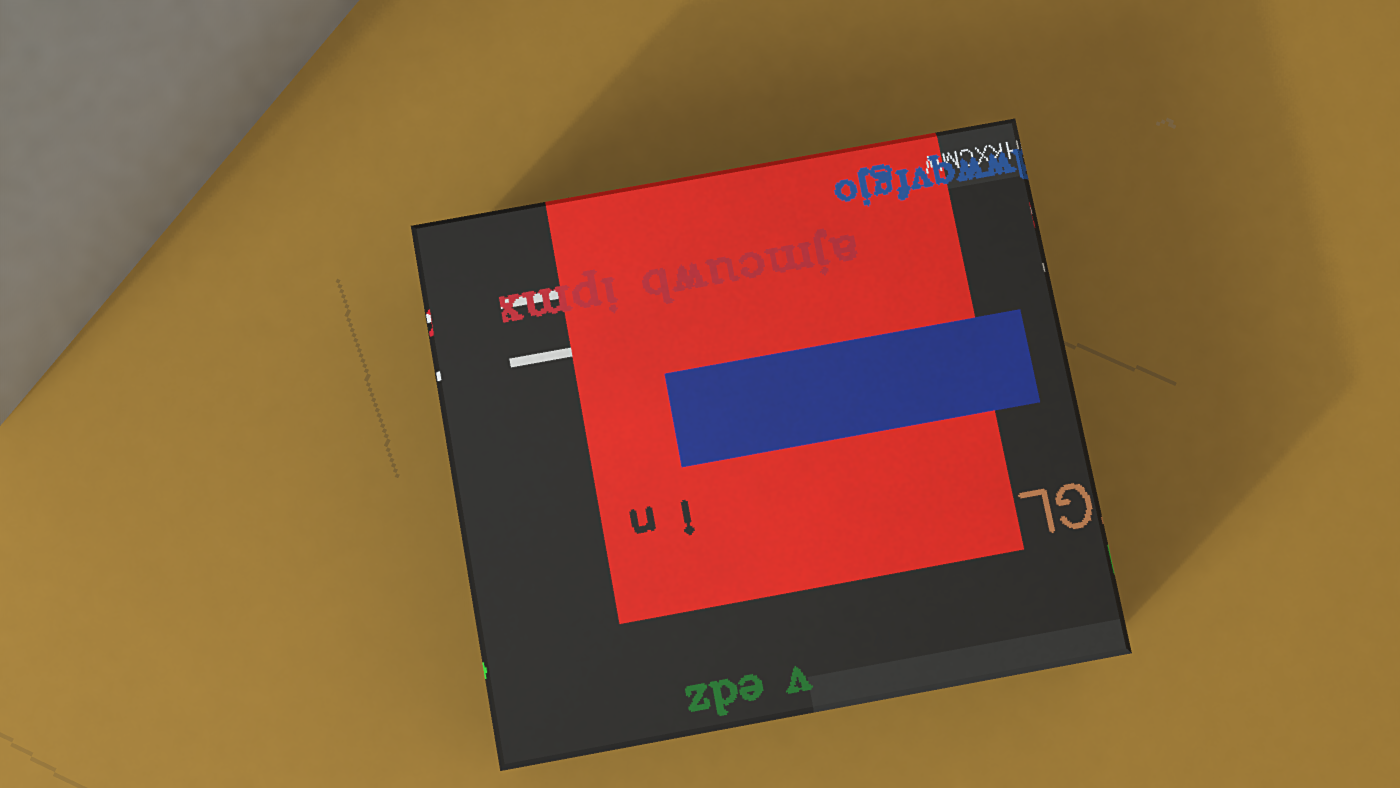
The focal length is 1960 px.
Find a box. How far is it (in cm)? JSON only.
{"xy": [764, 444], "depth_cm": 26.3}
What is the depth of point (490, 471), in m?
0.263
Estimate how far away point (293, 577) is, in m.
0.288
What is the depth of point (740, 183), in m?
0.269
